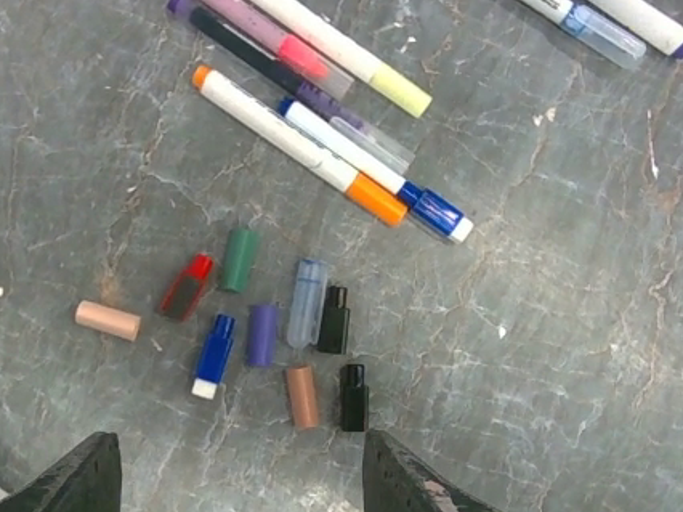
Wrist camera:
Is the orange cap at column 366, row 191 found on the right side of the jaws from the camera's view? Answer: yes
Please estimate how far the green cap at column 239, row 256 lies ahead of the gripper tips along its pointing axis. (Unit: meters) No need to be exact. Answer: 0.17 m
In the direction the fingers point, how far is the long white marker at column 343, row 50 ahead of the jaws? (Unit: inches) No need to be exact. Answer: 10 in
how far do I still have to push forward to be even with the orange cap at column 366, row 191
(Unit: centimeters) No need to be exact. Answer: 20 cm
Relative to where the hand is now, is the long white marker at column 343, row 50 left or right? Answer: right
